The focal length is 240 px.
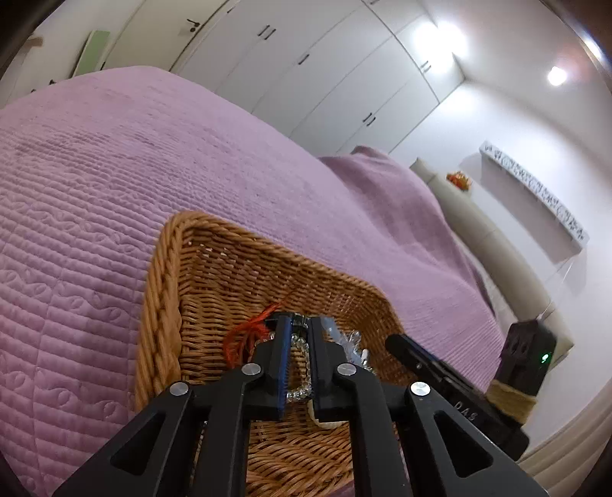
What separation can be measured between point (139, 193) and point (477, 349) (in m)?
0.886

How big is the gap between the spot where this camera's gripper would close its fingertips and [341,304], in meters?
0.156

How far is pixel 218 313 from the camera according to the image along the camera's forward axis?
18.1cm

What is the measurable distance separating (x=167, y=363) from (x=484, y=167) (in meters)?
2.234

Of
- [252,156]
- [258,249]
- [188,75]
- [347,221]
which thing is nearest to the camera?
[258,249]

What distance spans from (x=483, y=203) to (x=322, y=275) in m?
1.879

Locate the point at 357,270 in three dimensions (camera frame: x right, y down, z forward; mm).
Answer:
(122, 20, 507)

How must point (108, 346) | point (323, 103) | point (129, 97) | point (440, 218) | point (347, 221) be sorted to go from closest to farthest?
point (108, 346)
point (129, 97)
point (347, 221)
point (440, 218)
point (323, 103)

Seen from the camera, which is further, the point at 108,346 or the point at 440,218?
the point at 440,218

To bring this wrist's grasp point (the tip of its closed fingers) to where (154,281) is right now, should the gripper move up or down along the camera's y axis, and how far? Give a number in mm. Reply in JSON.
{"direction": "up", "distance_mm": 25}

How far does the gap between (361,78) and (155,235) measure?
2202 mm

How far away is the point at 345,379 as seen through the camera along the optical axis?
73mm

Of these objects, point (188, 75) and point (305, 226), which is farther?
point (188, 75)

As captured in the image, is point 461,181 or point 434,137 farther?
point 434,137

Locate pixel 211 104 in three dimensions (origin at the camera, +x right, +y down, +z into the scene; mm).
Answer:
(-339, -593, 699)

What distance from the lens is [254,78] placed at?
1.410 meters

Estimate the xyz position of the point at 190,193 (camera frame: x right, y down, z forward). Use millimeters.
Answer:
(-144, -89, 275)

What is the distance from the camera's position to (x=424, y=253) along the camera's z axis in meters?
1.015

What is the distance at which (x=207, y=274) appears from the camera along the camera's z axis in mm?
180

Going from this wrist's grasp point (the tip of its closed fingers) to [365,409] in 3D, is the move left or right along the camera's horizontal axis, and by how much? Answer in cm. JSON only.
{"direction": "right", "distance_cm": 1.9}

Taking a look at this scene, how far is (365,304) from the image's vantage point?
11.91 inches

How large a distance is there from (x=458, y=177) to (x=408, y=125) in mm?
928

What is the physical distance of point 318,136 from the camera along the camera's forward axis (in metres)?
1.943

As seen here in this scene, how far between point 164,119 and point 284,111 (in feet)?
5.417

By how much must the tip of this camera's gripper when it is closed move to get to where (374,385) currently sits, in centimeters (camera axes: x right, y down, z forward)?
(2.5, 0.7, -6.2)

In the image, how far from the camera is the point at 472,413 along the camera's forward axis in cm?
10.9

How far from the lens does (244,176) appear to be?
42.9cm
